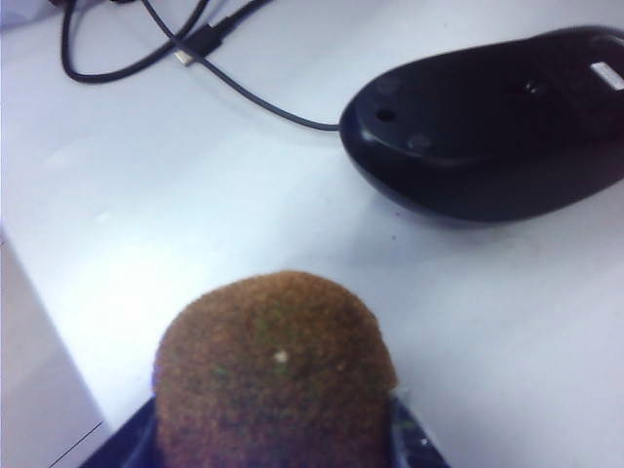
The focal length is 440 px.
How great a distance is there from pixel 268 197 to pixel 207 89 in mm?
75

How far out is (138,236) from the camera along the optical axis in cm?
19.0

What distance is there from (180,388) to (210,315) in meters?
0.015

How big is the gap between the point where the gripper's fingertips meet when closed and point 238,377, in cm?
1.9

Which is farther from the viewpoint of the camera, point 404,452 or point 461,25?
point 461,25

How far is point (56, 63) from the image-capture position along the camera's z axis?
0.259 m

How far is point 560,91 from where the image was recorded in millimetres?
131

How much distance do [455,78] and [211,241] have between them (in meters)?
0.109

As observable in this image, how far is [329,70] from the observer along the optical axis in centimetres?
20.5

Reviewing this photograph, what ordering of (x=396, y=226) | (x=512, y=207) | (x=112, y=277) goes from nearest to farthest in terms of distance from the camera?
(x=512, y=207) → (x=396, y=226) → (x=112, y=277)

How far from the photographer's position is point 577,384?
0.128 metres

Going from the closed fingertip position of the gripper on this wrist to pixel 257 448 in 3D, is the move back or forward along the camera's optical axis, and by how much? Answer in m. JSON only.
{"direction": "back", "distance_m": 0.019}

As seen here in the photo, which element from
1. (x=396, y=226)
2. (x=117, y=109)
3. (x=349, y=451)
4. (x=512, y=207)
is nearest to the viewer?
(x=349, y=451)

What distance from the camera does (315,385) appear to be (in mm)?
83

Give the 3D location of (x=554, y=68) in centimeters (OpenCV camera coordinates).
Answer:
(7.3, -5.0, 13.7)

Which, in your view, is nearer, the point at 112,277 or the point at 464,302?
the point at 464,302

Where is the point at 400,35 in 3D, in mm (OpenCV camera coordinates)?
(38, -90, 204)

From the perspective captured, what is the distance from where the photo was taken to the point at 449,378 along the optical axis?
137mm

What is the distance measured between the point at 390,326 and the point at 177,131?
13.6cm

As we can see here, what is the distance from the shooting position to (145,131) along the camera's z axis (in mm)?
217

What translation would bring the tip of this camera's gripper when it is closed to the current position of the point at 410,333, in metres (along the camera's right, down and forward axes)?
(0.039, -0.004, 0.049)

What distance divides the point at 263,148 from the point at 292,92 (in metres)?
0.032

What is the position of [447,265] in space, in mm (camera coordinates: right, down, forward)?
(44, 11, 152)

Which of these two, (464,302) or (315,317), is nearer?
(315,317)

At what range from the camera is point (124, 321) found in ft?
0.570

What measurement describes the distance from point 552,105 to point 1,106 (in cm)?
28.1

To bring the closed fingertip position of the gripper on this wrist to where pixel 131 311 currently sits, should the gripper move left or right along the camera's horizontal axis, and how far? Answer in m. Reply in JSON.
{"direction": "left", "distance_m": 0.064}
